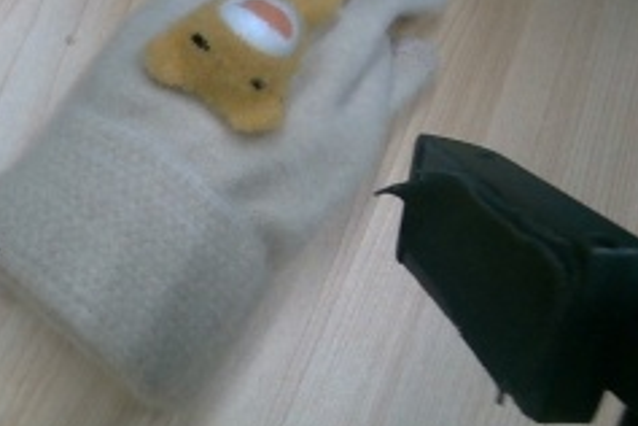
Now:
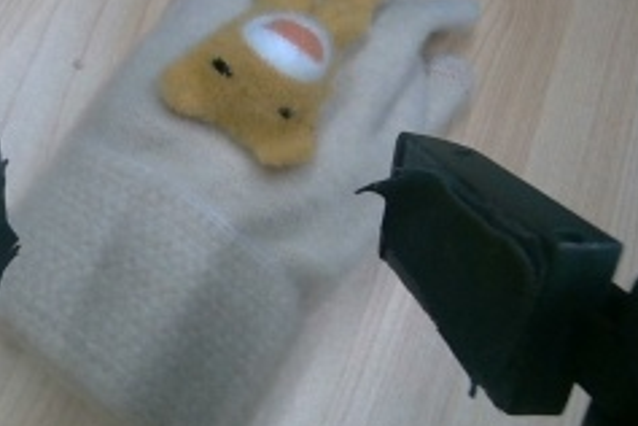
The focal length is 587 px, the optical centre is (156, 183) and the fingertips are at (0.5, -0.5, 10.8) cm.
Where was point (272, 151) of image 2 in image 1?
[245, 118]
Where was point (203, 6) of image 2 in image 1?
out of view
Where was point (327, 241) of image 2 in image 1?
[293, 201]
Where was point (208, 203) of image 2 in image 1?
[186, 164]
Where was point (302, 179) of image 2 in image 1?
[272, 144]
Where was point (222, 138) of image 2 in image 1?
[199, 106]
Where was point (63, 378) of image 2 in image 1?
[51, 319]
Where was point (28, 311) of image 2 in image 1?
[21, 257]
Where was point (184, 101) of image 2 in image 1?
[166, 71]
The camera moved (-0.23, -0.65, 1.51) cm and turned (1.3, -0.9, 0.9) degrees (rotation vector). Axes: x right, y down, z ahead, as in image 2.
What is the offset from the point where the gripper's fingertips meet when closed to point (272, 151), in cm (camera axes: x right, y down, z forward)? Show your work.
In image 1: (245, 118)
Lens distortion: small
Without the rotation = (245, 118) rotated by (-1.3, 0.9, -0.9) degrees = (253, 130)
Disparity in y = 130 − 151 = -21 px
Pixels from centre = 130 − 183 = -53 px
Depth = (focal length × move down − pixels from centre × move ahead) / disparity = (587 × (-0.65) − (-53) × 1.51) / (-21) = (-381.55 − (-80.03)) / (-21) = -301.52 / (-21) = 14.4 cm
Right of the camera = (x − centre x) × depth / focal length = (272 − 156) × 14.4 / 587 = 2.8 cm
Down from the camera = (y − centre y) × depth / focal length = (151 − 183) × 14.4 / 587 = -0.8 cm
From the fingertips = (right, down, depth) − fingertips = (2.8, -0.8, 14.4) − (0.5, -0.5, 10.8) = (2.3, -0.3, 3.6) cm
Would the fingertips close on that exact spot? no
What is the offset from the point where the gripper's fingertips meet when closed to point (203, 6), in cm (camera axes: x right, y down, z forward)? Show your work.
In image 1: out of view, so can't triangulate
Estimated depth ≈ 17.7 cm
Right of the camera = (x − centre x) × depth / focal length = (203 − 156) × 17.7 / 587 = 1.4 cm
Down from the camera = (y − centre y) × depth / focal length = (6 − 183) × 17.7 / 587 = -5.3 cm
From the fingertips = (right, down, depth) − fingertips = (1.4, -5.3, 17.7) − (0.5, -0.5, 10.8) = (0.9, -4.8, 6.9) cm
Would the fingertips close on that exact spot? no
